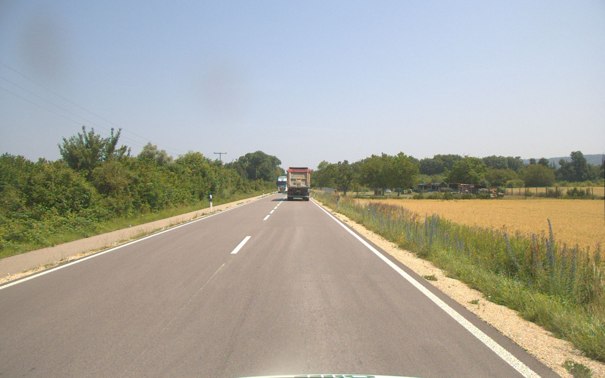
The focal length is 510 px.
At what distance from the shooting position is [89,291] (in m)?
7.79

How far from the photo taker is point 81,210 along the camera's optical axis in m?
22.9

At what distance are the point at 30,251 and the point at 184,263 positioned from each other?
26.0 feet

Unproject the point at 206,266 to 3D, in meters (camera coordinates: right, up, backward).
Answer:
(-2.00, -1.51, -10.03)

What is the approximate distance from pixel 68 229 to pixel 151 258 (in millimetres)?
11550

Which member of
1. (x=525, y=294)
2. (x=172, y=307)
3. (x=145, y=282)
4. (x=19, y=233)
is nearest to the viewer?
(x=172, y=307)

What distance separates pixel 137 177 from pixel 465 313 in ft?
79.6

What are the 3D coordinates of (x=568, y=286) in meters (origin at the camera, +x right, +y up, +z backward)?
(3.86, -1.41, -7.51)

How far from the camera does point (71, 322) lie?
589 cm

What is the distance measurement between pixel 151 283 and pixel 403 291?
4008mm

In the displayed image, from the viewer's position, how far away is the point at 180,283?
8185 mm

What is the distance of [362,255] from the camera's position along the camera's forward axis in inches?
460

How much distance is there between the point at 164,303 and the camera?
671 centimetres

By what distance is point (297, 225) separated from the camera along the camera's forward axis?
20.3 meters

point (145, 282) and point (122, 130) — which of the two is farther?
point (122, 130)

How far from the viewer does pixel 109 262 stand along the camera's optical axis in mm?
11031

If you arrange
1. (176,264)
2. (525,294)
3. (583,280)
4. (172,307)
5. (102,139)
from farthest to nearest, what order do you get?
(102,139) → (176,264) → (583,280) → (525,294) → (172,307)

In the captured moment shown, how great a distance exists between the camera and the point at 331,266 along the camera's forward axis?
986 cm

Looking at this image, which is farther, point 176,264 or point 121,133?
point 121,133

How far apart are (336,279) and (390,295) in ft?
4.71

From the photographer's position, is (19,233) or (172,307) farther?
(19,233)

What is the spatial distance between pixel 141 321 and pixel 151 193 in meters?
26.3

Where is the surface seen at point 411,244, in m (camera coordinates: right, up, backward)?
(2.82, -1.51, -13.69)
